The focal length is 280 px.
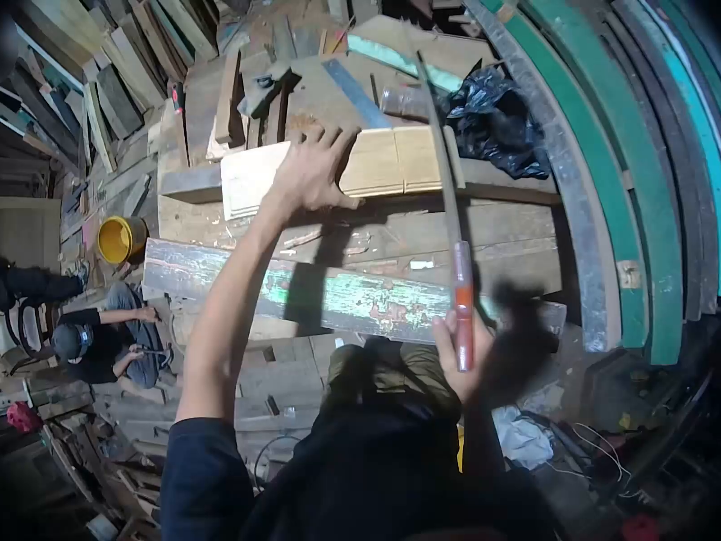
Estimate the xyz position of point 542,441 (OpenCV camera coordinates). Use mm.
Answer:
(938, 879, 989)

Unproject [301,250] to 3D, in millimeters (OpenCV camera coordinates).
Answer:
(-113, -39, 527)

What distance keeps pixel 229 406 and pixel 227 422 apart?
0.02 meters

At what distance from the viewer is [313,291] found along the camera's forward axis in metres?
0.53

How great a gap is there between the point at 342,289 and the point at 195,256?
292 mm

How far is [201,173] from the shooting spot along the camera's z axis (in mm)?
405

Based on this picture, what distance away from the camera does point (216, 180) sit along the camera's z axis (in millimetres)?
399

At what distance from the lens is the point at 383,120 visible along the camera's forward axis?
49.7 cm

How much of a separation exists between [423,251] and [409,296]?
0.11 metres

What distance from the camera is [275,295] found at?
18.69 inches

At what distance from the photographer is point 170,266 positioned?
0.46 m

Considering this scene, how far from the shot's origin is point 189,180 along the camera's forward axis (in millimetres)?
404

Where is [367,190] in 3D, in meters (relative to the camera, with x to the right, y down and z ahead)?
(0.011, -0.118, 0.399)

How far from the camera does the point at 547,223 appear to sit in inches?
21.52

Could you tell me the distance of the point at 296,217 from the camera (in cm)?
52.0

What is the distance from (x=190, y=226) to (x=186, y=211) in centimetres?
3.7

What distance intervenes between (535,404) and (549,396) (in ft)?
0.40
